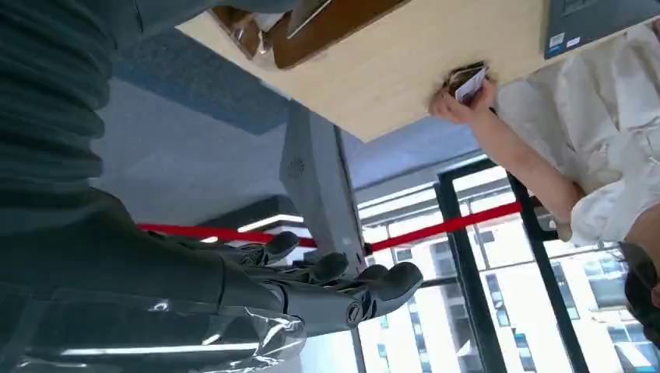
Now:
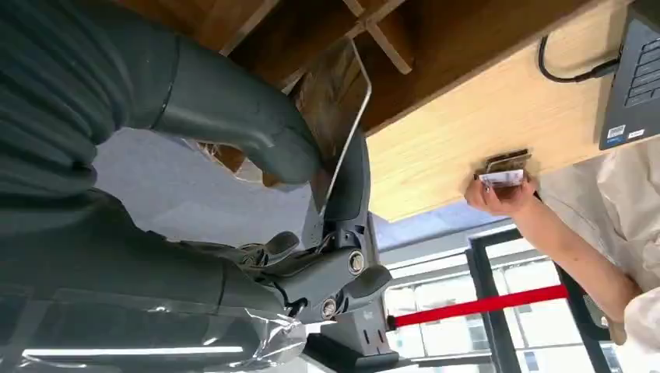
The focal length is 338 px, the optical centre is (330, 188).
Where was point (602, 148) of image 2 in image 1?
[546, 57]
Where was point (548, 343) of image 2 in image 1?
[506, 263]
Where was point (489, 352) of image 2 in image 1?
[455, 273]
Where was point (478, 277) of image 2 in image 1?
[445, 209]
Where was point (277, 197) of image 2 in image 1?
[251, 140]
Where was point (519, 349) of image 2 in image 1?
[482, 270]
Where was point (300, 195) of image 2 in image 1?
[273, 137]
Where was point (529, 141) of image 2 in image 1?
[485, 52]
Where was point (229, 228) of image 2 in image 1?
[203, 176]
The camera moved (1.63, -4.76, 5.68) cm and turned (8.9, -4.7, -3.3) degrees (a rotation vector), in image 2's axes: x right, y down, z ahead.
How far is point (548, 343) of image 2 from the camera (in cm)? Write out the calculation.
In image 1: (506, 263)
Lens distortion: small
Corrected for the turn = (506, 263) rotated by (-8.9, 4.7, 3.3) degrees = (547, 338)
Parallax in y = 338 − 343 = -5 px, too small to triangulate
Depth ≈ 281.7 cm
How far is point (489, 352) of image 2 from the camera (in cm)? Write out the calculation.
In image 1: (455, 273)
Lens distortion: small
Corrected for the turn = (455, 273) rotated by (-8.9, 4.7, 3.3) degrees = (489, 345)
Parallax in y = 345 − 352 = -7 px, too small to triangulate
Depth ≈ 303.9 cm
